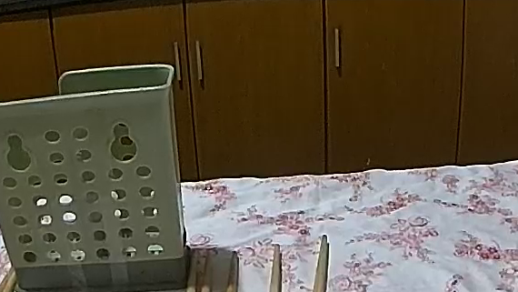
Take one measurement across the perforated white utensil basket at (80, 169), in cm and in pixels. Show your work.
Physical size: about 15.7 cm
Edge pixels: (68, 72), (83, 291)
Size in pixels = sqrt((83 - 68)^2 + (291 - 72)^2) = 220 px
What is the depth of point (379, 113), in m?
1.62
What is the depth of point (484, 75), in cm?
158.9
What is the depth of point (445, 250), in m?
0.42
